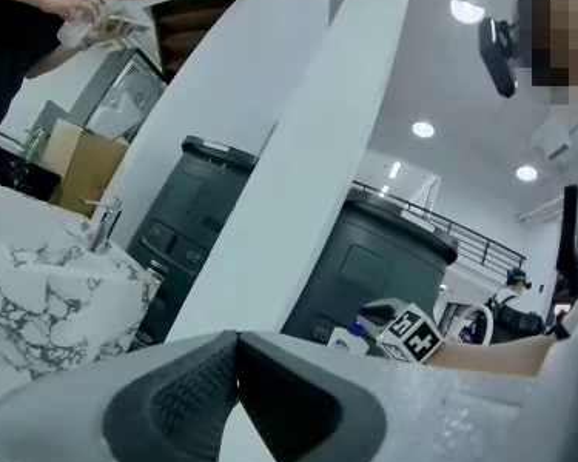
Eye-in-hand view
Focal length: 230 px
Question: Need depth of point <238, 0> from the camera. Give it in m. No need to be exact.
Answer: I'd say 1.11 m.

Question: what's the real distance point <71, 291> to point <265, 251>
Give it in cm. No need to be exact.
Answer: Roughly 40 cm in a straight line.

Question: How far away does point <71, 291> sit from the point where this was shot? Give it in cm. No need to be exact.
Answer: Around 30 cm.

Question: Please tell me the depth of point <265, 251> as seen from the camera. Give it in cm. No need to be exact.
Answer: The camera is 51 cm from point <265, 251>.

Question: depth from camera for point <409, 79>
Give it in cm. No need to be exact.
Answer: That's 419 cm.

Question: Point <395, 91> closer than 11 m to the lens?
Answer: yes

